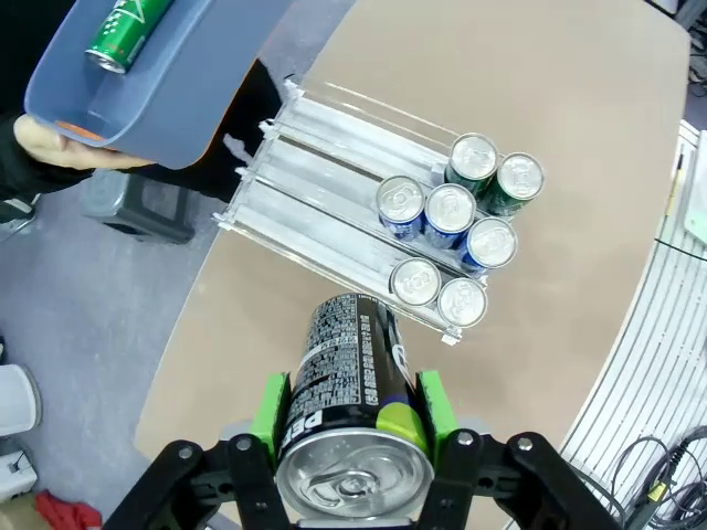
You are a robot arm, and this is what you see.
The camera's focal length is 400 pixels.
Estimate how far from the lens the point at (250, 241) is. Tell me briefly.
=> The point at (250, 241) is at a depth of 570 millimetres.
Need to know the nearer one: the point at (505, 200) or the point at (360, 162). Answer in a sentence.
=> Measured from the camera, the closer of the point at (505, 200) and the point at (360, 162) is the point at (505, 200).
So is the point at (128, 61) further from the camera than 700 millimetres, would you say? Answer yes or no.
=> No
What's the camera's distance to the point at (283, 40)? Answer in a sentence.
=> The point at (283, 40) has a depth from the camera of 1602 millimetres.
